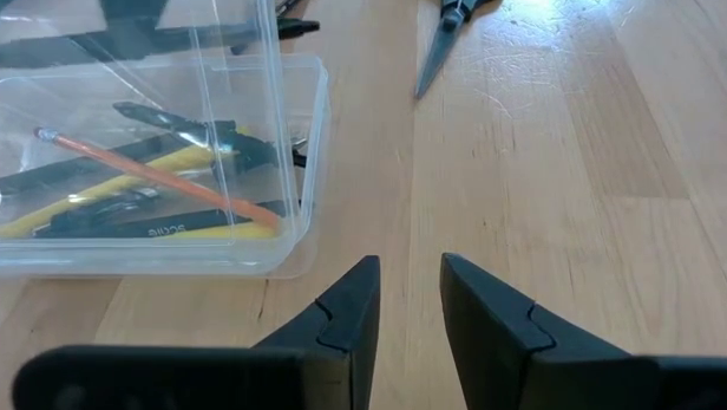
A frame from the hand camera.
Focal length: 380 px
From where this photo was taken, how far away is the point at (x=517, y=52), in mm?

From the viewpoint of this photo, the point at (x=517, y=52) is 266 millimetres away.

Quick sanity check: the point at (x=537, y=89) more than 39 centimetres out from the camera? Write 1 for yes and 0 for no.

0

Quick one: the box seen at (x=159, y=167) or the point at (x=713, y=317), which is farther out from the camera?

Of the point at (x=713, y=317) and the box seen at (x=159, y=167), the camera is farther from the box seen at (x=159, y=167).

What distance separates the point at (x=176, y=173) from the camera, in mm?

From where the picture was taken, the point at (x=176, y=173) is about 216 millimetres away.

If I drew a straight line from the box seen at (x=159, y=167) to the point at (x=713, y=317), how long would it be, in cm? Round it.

The straight-line distance between the box seen at (x=159, y=167) and the point at (x=713, y=317) is 28 centimetres.

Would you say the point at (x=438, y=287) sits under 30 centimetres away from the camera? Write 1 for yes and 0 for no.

1

